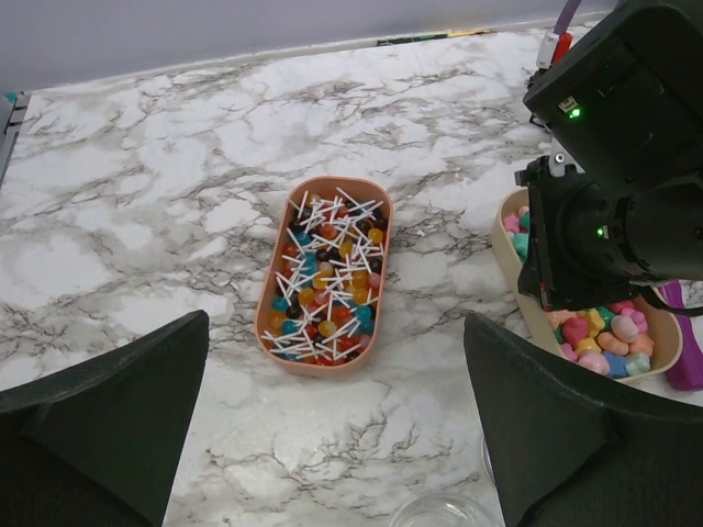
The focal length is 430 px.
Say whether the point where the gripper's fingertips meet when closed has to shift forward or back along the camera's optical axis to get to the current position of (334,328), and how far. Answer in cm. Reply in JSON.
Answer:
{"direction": "forward", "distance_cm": 21.9}

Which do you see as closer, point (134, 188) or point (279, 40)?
point (134, 188)

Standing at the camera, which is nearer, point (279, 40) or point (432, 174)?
point (432, 174)

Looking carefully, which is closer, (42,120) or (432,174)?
(432,174)

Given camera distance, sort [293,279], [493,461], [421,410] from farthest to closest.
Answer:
1. [293,279]
2. [421,410]
3. [493,461]

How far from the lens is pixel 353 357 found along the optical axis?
0.37 meters

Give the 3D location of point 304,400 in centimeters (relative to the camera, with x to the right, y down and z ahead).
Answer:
(-4.3, 11.2, 36.6)

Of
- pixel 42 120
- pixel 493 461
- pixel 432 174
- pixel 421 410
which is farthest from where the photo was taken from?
pixel 42 120

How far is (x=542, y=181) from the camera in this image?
0.857 ft

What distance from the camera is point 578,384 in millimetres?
84

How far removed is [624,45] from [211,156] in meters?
0.44

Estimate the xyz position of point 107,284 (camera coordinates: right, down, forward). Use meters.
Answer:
(-0.247, 0.016, 0.426)

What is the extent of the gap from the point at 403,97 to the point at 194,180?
0.27m

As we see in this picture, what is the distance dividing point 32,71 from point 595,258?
71.0 centimetres

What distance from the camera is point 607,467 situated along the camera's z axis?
66 mm

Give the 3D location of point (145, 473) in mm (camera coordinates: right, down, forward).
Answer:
(-51, 50, 104)

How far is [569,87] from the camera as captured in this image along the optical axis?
165 mm

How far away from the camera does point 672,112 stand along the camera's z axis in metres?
0.15

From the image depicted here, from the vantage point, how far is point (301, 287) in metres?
0.39

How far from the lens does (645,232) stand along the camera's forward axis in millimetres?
199

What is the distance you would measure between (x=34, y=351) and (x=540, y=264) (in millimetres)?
442

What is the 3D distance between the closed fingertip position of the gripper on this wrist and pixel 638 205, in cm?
15.7

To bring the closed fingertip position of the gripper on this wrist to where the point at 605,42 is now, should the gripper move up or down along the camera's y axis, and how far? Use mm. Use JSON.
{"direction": "up", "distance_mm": 100}

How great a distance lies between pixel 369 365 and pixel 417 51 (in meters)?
0.43

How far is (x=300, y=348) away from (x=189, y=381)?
0.760 ft

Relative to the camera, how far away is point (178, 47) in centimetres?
57.7

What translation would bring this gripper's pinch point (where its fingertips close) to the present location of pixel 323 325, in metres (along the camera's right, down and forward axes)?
(-0.020, 0.030, 0.219)
